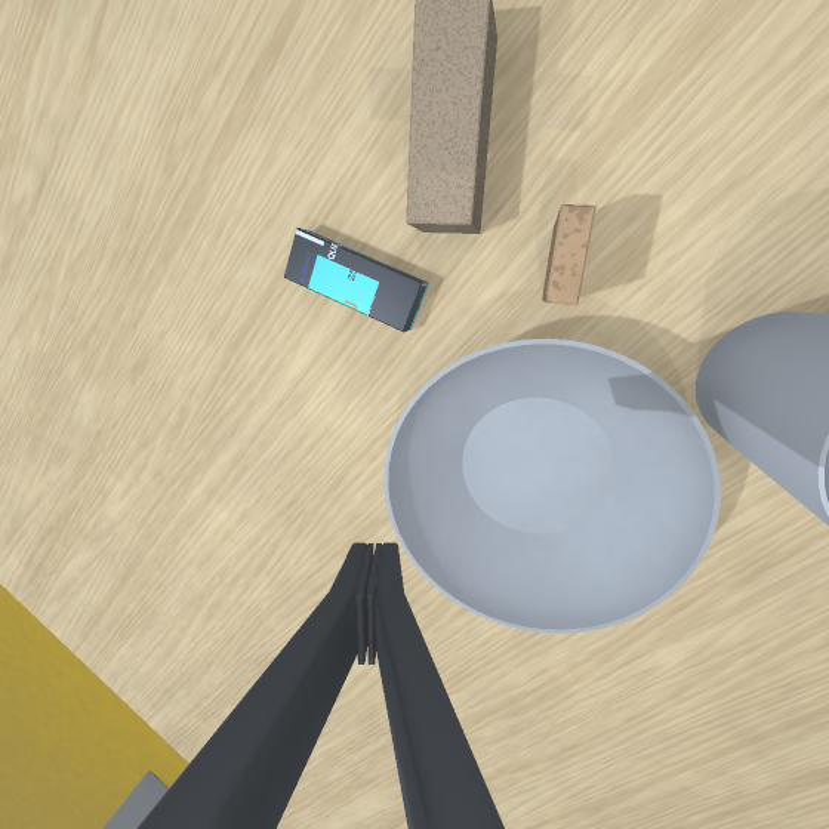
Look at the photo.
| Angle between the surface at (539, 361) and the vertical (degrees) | 42 |
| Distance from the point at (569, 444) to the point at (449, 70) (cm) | 19.5 |
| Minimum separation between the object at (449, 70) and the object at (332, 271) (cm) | 2.4 |
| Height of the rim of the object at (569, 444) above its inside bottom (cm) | 4.1 |
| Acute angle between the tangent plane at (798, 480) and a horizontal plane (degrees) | 89 |
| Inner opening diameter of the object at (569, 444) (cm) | 16.0 |
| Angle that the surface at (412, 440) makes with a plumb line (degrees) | 36 |
